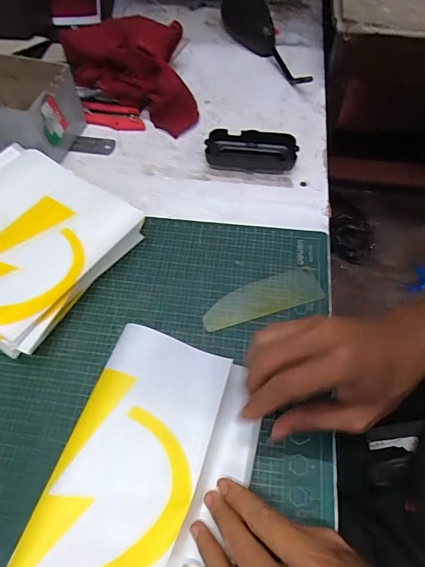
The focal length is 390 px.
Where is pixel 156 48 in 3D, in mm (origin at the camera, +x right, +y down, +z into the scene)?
(-82, -341, 572)

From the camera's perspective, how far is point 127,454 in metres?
0.279

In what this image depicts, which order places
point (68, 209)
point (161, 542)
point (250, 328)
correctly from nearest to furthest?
point (161, 542)
point (250, 328)
point (68, 209)

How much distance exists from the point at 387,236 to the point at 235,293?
1095mm

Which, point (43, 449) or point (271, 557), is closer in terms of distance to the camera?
point (271, 557)

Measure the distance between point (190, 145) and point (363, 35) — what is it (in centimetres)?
27.4

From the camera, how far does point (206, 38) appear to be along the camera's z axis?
0.712 meters

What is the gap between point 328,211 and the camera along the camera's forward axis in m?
0.464

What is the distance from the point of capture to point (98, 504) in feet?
0.867

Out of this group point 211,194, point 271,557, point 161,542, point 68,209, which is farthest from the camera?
point 211,194

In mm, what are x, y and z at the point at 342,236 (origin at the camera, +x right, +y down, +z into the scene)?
(430, -156, 1308)

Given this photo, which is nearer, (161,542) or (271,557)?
(271,557)

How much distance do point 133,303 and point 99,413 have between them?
13.9 centimetres

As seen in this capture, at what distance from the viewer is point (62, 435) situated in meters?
0.339

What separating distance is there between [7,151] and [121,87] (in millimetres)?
181

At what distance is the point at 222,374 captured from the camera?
0.309 m

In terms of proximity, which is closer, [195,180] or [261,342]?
[261,342]

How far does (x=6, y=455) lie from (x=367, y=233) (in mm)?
1230

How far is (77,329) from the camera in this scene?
389mm

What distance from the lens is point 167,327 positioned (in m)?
0.388

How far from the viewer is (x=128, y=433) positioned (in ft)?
0.933

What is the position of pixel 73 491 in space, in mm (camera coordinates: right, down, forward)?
(-93, 139, 263)
